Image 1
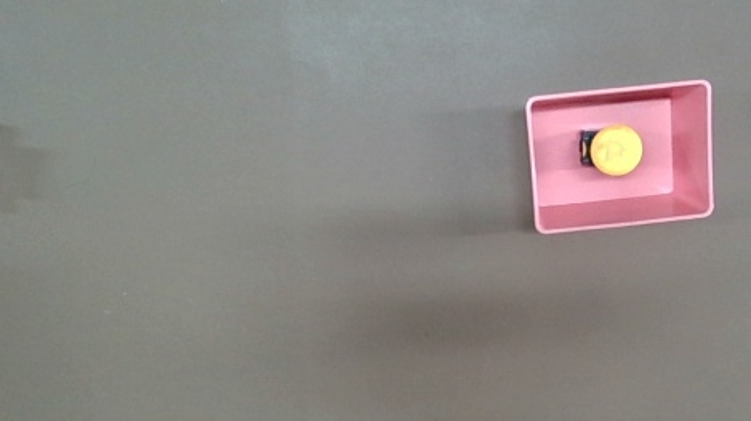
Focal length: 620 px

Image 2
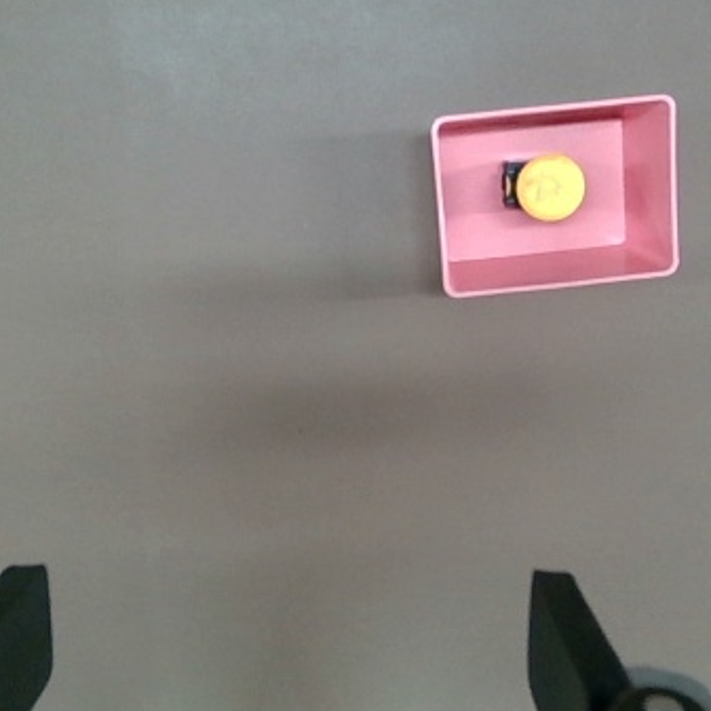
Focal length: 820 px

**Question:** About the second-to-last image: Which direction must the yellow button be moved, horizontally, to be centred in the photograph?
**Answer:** Left

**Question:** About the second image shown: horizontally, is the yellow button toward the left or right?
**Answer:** Right

